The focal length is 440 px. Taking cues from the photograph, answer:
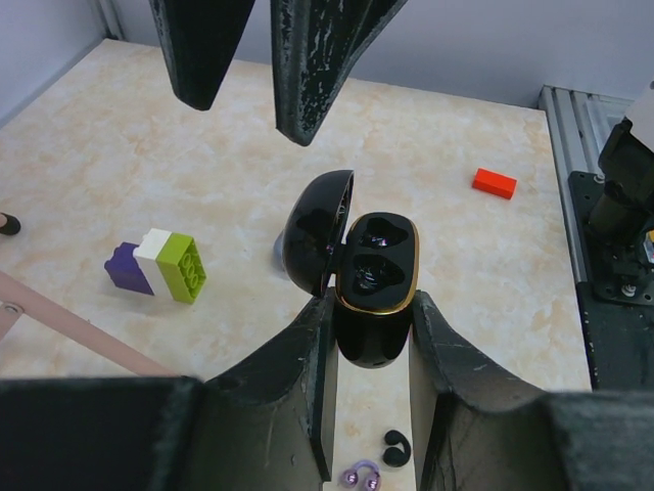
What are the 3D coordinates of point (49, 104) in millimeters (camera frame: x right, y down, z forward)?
(-369, -188, 626)

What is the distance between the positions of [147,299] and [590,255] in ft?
1.506

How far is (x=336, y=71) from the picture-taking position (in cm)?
11.9

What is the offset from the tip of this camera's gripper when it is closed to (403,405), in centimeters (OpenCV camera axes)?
(4.9, 11.6, 22.0)

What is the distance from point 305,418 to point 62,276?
1.487 ft

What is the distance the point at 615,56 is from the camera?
2.051 ft

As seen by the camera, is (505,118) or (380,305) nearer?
(380,305)

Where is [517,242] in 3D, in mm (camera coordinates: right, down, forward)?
(216, -3, 481)

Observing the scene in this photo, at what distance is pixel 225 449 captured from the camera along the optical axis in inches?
1.81

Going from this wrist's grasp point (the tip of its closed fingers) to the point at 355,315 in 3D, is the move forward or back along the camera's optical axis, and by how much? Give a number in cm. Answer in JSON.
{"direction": "back", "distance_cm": 3.3}

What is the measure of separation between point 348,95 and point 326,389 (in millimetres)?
615

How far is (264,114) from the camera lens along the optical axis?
0.622 meters

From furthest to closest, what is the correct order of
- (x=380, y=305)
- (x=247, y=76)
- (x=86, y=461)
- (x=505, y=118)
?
(x=247, y=76) → (x=505, y=118) → (x=380, y=305) → (x=86, y=461)

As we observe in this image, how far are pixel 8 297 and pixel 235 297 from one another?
0.197 metres

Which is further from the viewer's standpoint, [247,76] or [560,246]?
[247,76]

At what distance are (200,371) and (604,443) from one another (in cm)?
39.2

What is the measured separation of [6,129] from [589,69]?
0.821 metres

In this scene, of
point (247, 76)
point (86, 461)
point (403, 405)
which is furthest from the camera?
point (247, 76)

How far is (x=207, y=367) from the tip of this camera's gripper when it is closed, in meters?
0.282

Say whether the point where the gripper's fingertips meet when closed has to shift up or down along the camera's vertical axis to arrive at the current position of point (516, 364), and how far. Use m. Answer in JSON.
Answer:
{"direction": "down", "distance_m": 0.090}

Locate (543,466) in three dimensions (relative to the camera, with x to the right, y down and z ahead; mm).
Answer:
(18, 19, 35)

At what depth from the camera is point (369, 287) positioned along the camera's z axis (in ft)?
0.397

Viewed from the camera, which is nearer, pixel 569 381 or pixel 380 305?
pixel 380 305

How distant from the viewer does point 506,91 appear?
70.7 cm

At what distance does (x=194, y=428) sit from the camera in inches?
1.51

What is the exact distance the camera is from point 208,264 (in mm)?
460

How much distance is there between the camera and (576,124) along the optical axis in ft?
2.052
